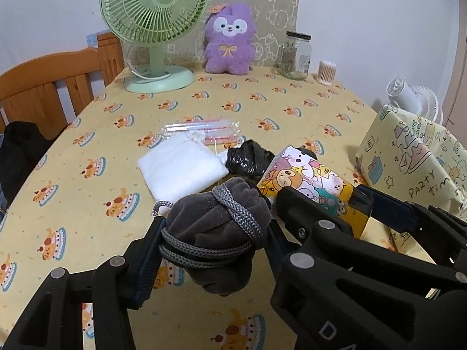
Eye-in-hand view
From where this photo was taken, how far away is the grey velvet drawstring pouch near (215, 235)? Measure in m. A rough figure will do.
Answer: Around 0.09 m
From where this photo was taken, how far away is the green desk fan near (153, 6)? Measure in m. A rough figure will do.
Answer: Around 0.28 m
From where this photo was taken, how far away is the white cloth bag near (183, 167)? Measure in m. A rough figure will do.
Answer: Around 0.19 m
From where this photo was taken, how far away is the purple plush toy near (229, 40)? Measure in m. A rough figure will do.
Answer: Around 0.48 m
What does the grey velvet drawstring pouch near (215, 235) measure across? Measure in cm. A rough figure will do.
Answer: Around 5 cm
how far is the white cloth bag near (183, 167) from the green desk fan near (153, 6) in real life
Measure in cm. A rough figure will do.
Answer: Around 30 cm
